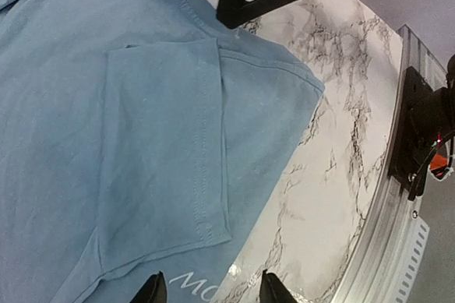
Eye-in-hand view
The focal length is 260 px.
The cloth seen at (130, 128) within 27 cm of the fingers' ends?
Answer:
Yep.
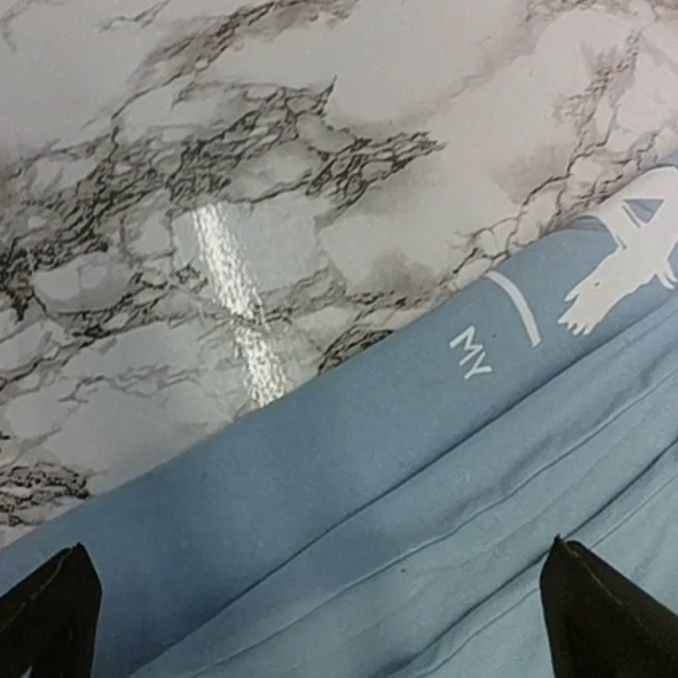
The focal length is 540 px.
The royal blue pleated cloth garment seen at (611, 396) within 40 cm of the fingers' ends?
Answer:
Yep.
